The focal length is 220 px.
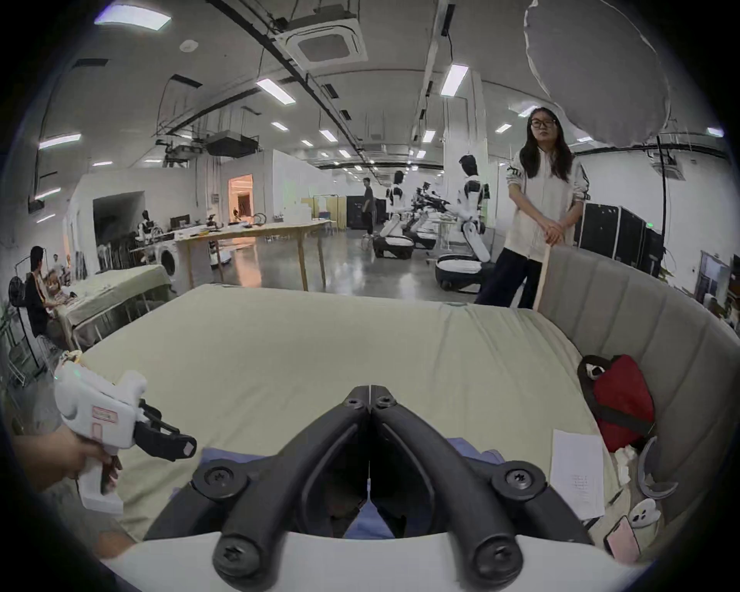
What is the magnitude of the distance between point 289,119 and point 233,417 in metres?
8.067

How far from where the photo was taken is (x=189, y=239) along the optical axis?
1808 mm

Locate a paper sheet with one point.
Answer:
(576,473)

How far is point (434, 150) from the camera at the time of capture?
6.020m

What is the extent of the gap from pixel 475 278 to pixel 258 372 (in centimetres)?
221.5

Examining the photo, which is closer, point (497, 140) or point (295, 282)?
point (295, 282)

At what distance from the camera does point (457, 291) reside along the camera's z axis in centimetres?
234.4

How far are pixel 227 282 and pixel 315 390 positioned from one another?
2.943 m

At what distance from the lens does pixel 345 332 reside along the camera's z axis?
0.728m

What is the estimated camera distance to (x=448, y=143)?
4.537 m

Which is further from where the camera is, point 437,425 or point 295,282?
point 295,282

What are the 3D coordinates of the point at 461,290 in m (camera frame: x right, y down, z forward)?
(1.019, -0.059, 2.315)

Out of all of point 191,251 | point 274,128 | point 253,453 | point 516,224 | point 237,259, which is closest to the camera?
point 253,453

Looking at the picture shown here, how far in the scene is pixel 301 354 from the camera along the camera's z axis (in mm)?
601

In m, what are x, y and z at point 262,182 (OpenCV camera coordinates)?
(-3.440, -3.619, 5.844)

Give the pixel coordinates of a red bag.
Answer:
(617, 400)

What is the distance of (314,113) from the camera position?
197.46 inches

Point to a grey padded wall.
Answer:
[640, 320]

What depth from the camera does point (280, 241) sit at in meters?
6.214

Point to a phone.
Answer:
(623, 539)

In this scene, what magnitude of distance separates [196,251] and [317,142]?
6.490 meters
